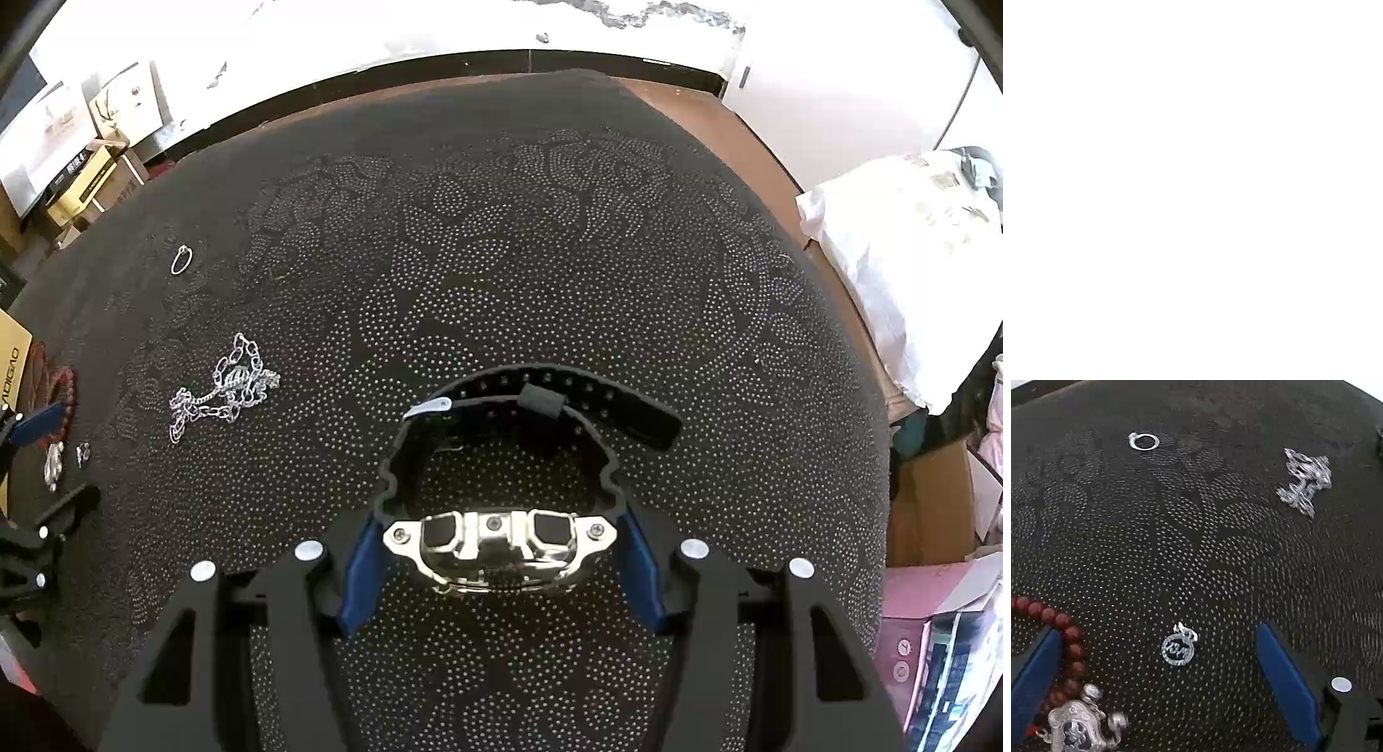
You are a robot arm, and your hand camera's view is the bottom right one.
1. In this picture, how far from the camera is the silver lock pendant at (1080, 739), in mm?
Estimated at 79 millimeters.
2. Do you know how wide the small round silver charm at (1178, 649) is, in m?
My estimate is 0.012 meters.
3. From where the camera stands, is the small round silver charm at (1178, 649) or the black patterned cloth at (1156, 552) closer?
The small round silver charm.
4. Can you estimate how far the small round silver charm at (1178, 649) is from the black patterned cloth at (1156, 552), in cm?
Estimated: 4.3 centimeters.
